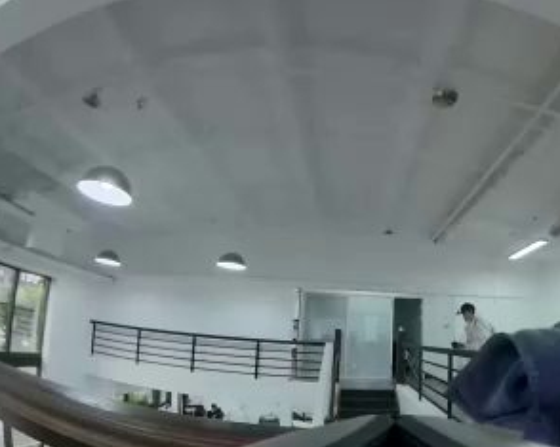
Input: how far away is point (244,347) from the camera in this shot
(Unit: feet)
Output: 20.8
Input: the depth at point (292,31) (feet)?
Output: 8.5
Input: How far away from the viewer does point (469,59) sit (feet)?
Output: 7.2
